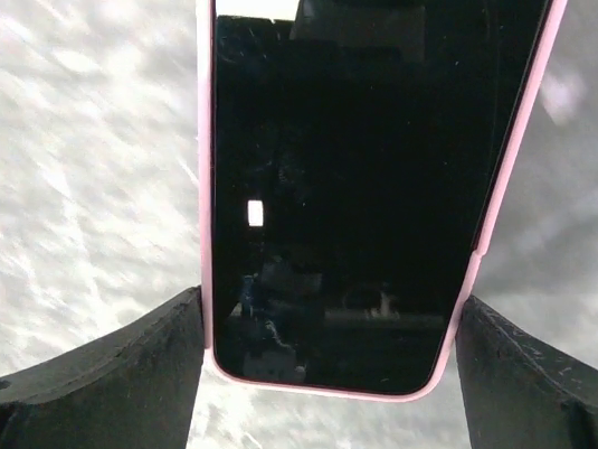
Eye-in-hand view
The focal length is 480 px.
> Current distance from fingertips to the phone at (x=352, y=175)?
4.7 centimeters in a straight line.
